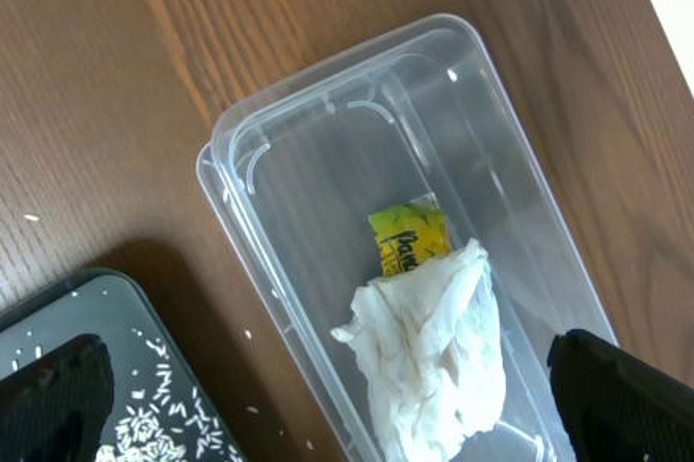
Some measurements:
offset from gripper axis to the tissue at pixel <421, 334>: Right: 5.6 centimeters, down: 14.0 centimeters.
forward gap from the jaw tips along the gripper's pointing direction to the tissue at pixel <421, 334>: 15.7 centimeters.
